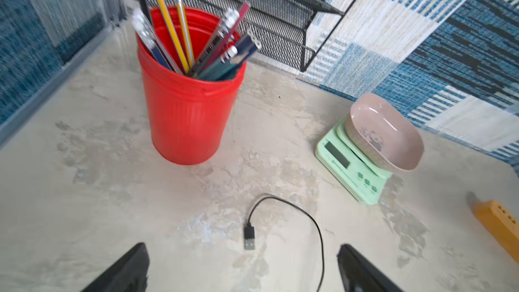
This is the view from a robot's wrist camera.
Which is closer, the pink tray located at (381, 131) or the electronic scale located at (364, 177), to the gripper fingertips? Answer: electronic scale
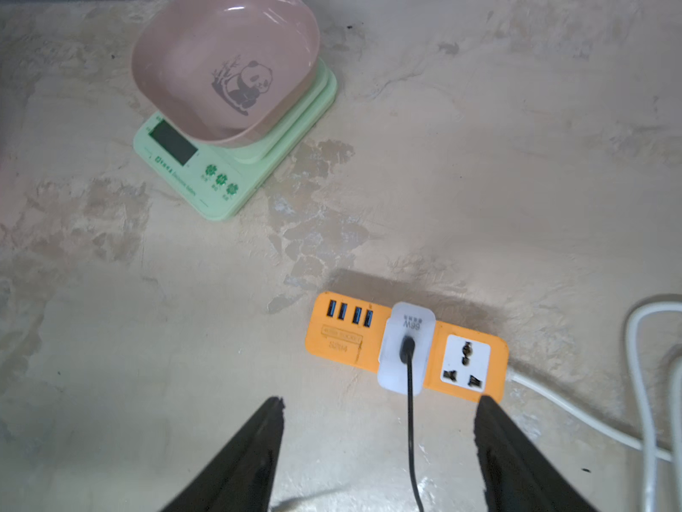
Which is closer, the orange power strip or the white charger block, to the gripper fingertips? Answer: white charger block
